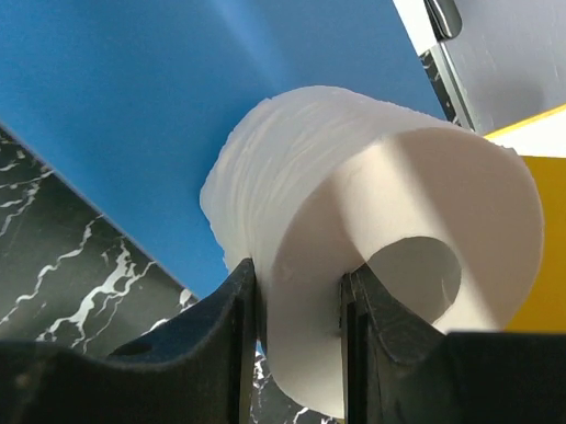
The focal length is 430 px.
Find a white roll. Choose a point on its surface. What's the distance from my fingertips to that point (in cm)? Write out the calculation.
Where the fingertips would meet: pixel (305, 267), depth ≈ 14.9 cm
White roll: pixel (383, 193), depth ≈ 12.0 cm
Forward = object depth − fingertip depth = 12.0 − 14.9 = -2.9 cm
Right of the fingertips ≈ 2.3 cm
Down from the fingertips ≈ -2.4 cm
Straight-line distance = √(forward² + right² + down²) = √((-2.9)² + 2.3² + (-2.4)²) = 4.4 cm
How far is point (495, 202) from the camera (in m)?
0.136
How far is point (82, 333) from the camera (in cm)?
31.6
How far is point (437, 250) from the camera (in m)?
0.153
